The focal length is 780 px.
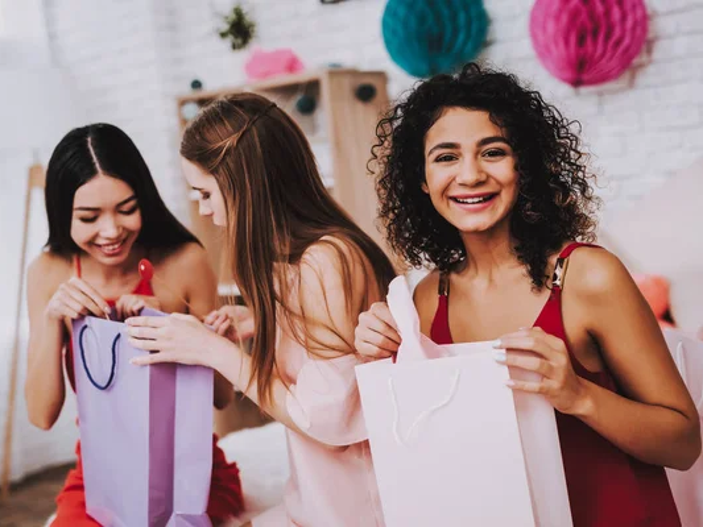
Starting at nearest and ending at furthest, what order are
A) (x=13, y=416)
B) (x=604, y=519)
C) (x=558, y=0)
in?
(x=604, y=519)
(x=558, y=0)
(x=13, y=416)

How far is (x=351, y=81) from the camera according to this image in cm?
318

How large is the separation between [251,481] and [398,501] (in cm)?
89

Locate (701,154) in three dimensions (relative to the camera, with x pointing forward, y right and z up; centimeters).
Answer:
(259, 115, 36)

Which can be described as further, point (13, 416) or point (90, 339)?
point (13, 416)

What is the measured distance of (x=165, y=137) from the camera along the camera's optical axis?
4052 millimetres

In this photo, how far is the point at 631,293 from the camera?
44.7 inches

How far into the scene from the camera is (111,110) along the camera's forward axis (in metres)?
4.20

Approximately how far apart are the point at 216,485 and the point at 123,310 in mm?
418

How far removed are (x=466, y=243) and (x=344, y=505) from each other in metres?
0.50

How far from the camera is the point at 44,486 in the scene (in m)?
3.41

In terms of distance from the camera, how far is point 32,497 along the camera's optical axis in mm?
3276

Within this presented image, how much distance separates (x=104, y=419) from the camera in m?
1.45

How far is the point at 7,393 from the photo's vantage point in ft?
11.6

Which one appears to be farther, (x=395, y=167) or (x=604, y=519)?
(x=395, y=167)

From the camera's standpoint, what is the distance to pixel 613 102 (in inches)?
108

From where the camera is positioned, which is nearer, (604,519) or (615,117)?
(604,519)

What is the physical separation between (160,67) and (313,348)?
10.2 feet

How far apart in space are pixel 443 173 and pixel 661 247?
1393 mm

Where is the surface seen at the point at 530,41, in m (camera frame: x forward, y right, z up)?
(2.89, 0.66, 0.82)

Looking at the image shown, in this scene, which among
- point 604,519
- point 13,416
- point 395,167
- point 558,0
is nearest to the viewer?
point 604,519

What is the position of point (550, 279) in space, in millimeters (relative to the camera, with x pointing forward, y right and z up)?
(1222, 311, -26)

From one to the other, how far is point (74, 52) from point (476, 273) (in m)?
3.53
